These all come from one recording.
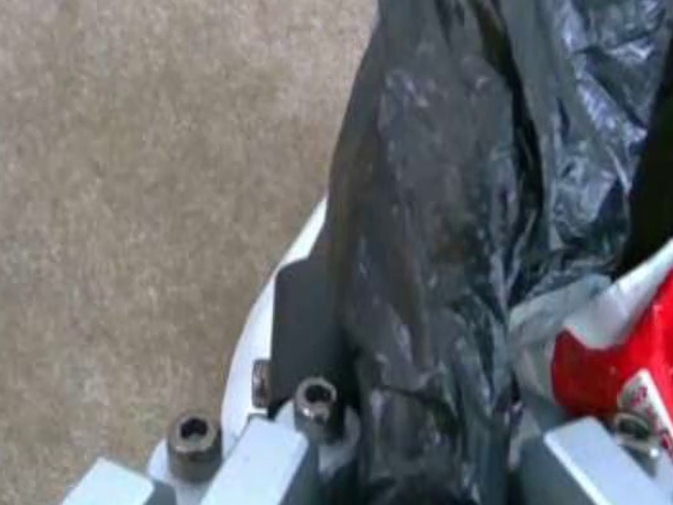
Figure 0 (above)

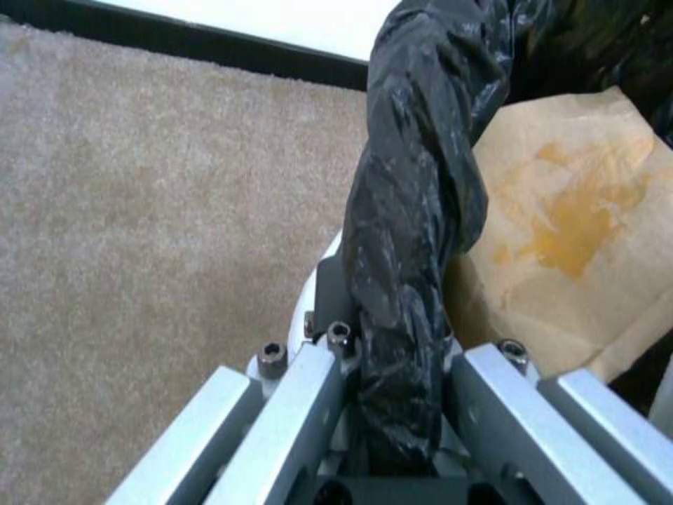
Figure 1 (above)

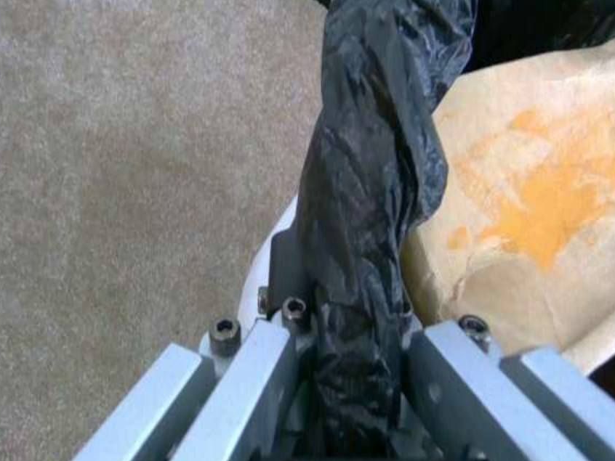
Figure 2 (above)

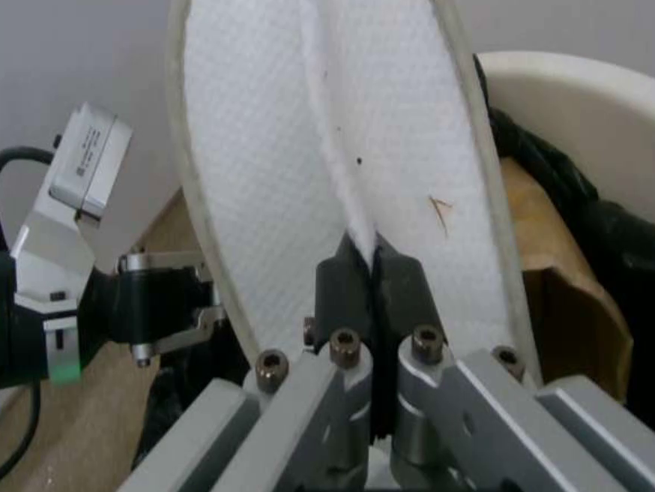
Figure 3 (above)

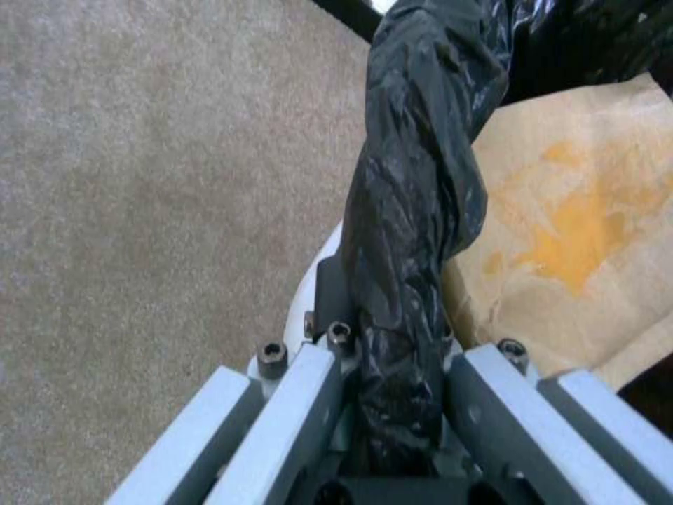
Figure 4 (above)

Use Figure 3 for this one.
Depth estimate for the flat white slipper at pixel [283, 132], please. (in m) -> From where the picture was taken, the flat white slipper at pixel [283, 132] is about 0.139 metres away.
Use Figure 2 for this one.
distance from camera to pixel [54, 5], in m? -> Seen from the camera, pixel [54, 5] lies at a depth of 0.372 metres.
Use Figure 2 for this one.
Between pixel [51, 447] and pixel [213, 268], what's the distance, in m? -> The distance of pixel [51, 447] from pixel [213, 268] is about 0.196 metres.
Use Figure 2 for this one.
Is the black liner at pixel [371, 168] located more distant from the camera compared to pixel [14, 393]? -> no
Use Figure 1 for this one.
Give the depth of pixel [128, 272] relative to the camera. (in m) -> The camera depth at pixel [128, 272] is 0.423 metres.
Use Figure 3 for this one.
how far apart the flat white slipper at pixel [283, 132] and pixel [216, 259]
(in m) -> Going straight from the flat white slipper at pixel [283, 132] to pixel [216, 259] covers 0.047 metres.
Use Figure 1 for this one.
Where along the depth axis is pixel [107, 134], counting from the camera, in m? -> The range from the camera to pixel [107, 134] is 0.490 metres.
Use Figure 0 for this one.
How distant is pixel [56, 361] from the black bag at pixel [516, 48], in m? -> Pixel [56, 361] lies at a distance from the black bag at pixel [516, 48] of about 0.305 metres.
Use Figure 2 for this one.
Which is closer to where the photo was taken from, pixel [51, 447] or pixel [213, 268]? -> Comparing pixel [51, 447] with pixel [213, 268], the nearer to the camera is pixel [51, 447].
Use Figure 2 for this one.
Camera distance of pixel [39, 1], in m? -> The camera depth at pixel [39, 1] is 0.364 metres.
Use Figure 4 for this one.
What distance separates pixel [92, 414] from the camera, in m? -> The distance from the camera to pixel [92, 414] is 0.308 metres.
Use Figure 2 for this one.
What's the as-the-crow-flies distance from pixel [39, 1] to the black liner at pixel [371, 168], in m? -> Taking depth into account, pixel [39, 1] and the black liner at pixel [371, 168] are 0.446 metres apart.
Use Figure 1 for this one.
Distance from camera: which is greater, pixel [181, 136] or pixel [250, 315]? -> Given pixel [181, 136] and pixel [250, 315], the farther one from the lens is pixel [181, 136].
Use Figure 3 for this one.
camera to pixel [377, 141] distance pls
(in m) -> Pixel [377, 141] sits 0.140 metres from the camera.
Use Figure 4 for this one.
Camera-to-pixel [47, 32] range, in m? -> Pixel [47, 32] has a depth from the camera of 0.347 metres.
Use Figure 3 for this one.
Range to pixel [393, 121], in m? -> The estimated depth of pixel [393, 121] from the camera is 0.140 metres.
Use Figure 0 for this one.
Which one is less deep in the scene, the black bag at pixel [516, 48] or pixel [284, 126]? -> Checking the black bag at pixel [516, 48] against pixel [284, 126], the one with less depth is the black bag at pixel [516, 48].
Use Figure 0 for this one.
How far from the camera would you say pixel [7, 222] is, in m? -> Relative to the camera, pixel [7, 222] sits at a depth of 0.336 metres.
